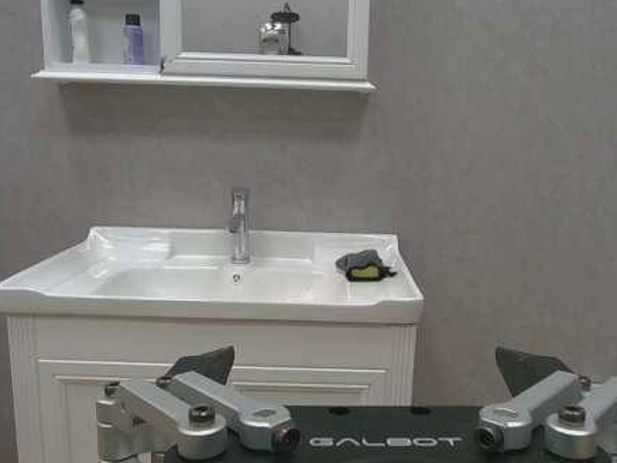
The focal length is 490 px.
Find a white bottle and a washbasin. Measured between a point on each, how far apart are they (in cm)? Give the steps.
White bottle: pixel (78, 19), depth ≈ 112.3 cm
Washbasin: pixel (127, 270), depth ≈ 114.5 cm
Offset in the image plane ≈ 59.8 cm
Depth offset = 114.5 − 112.3 = 2.2 cm
Straight-line distance = √(offset in the image plane² + depth offset²) = √(59.8² + 2.2²) = 59.8 cm
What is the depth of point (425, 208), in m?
1.30
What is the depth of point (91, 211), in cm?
125.8
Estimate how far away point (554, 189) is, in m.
1.29
